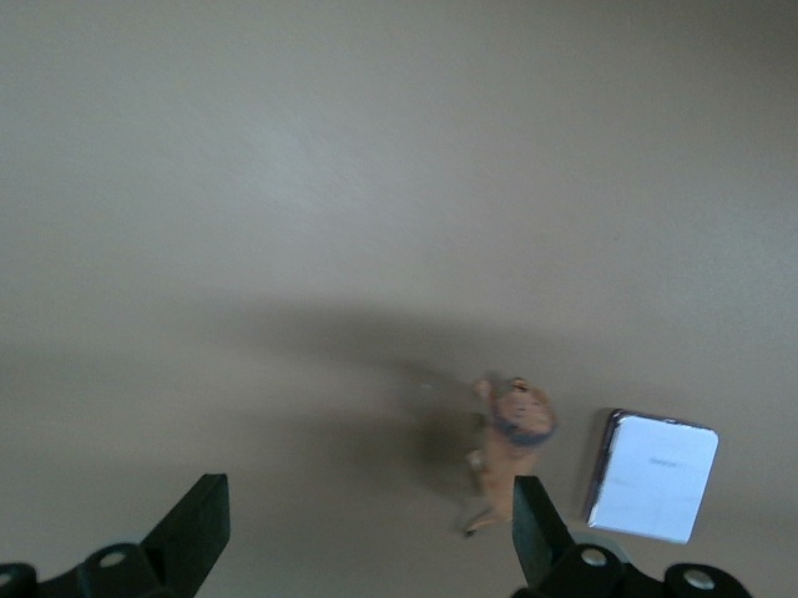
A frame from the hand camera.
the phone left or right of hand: right
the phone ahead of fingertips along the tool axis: 17.0 centimeters
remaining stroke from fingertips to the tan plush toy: 9.6 centimeters
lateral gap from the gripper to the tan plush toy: right 7.4 centimeters
